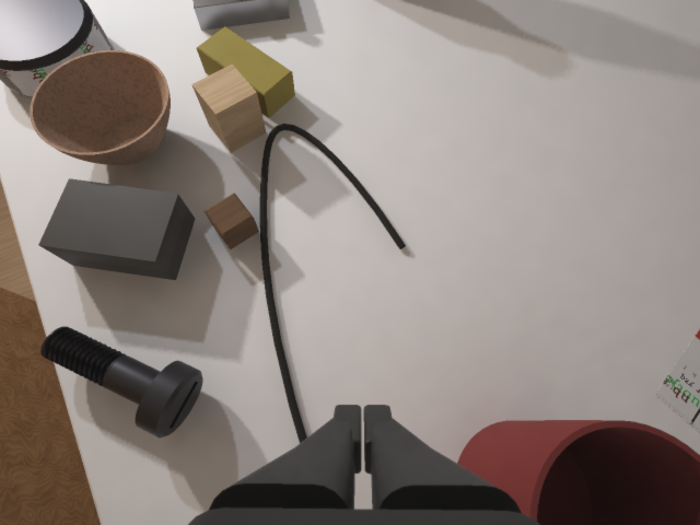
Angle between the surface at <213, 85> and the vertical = 90 deg
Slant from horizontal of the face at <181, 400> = 89 deg
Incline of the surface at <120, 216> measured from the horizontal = 0 deg
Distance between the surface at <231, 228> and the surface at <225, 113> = 7.9 centimeters
